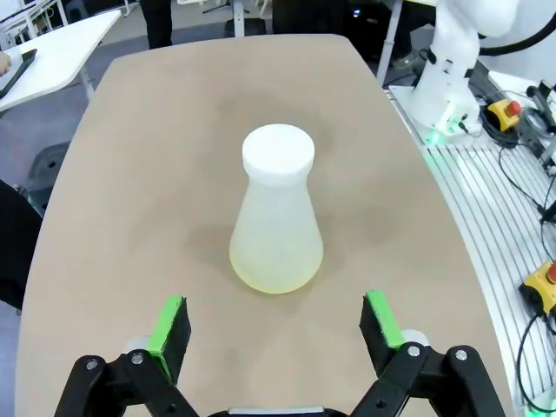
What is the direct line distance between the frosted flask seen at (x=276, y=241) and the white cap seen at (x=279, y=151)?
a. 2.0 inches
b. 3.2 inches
b
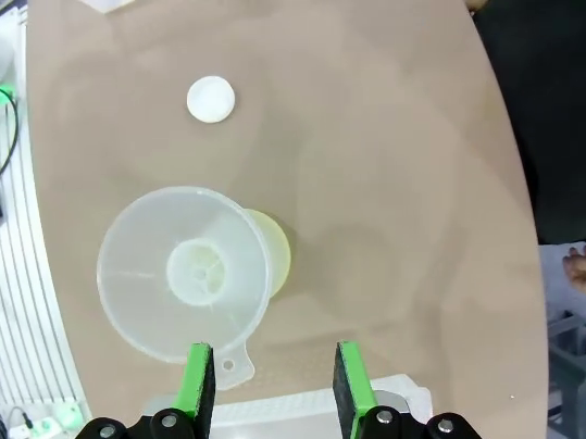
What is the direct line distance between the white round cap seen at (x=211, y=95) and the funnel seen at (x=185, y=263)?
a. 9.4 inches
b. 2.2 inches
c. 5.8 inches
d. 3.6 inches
a
